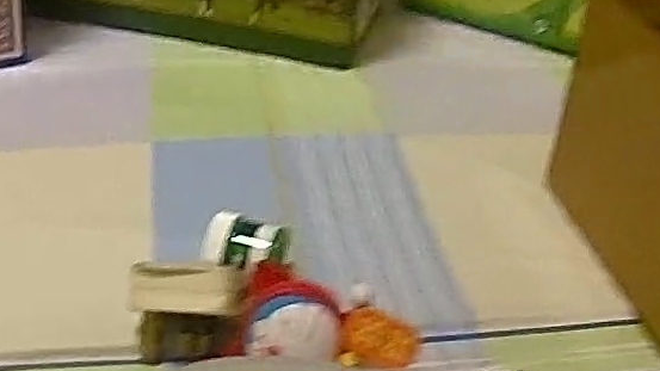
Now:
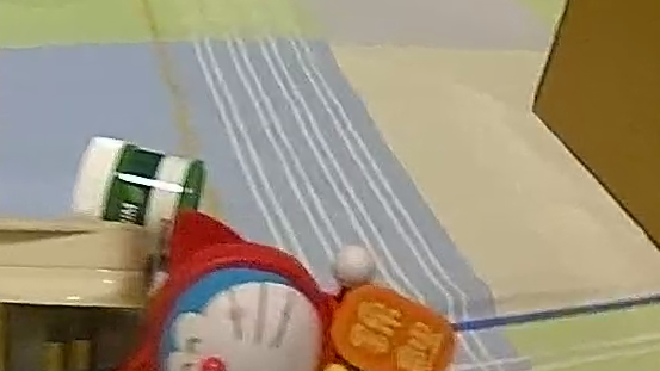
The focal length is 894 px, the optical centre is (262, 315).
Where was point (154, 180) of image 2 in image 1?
[254, 239]
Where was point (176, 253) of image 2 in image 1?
[254, 287]
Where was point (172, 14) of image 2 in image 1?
[283, 114]
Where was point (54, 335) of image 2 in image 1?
[187, 331]
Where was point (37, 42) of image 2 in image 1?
[186, 136]
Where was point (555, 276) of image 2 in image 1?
[528, 306]
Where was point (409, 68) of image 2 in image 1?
[455, 154]
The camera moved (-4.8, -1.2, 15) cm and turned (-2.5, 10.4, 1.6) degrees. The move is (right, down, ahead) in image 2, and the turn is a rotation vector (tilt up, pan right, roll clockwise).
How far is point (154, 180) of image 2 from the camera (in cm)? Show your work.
In image 1: (254, 239)
Lens distortion: small
Without the rotation = (254, 239) rotated by (2.5, -10.4, -1.6) degrees = (86, 200)
Parallax in x = 86 − 154 = -68 px
Pixels from centre = 86 − 262 = -176 px
Depth = (focal length × move right − pixels from centre × move ahead) / parallax = (894 × (-4.8) − (-176) × 15) / (-68) = (-4291.2 − (-2640)) / (-68) = -1651.2 / (-68) = 24.3 cm
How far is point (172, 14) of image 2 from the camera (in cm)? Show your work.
In image 1: (283, 114)
Lens distortion: too large to triangulate
Estimated depth ≈ 38.5 cm
